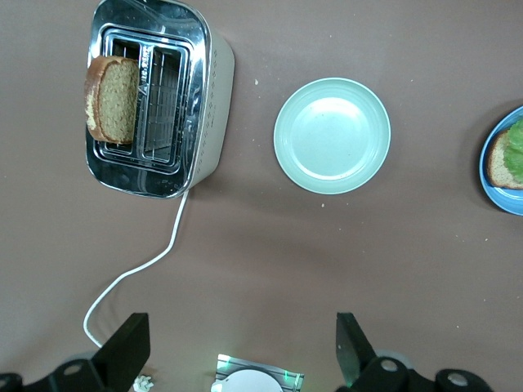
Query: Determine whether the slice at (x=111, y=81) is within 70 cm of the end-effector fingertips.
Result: Yes.
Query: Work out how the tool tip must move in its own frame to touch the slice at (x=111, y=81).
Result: 16.9 cm to the left, 18.2 cm up and 22.1 cm forward.
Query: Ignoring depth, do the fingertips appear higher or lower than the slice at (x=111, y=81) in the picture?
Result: Lower.
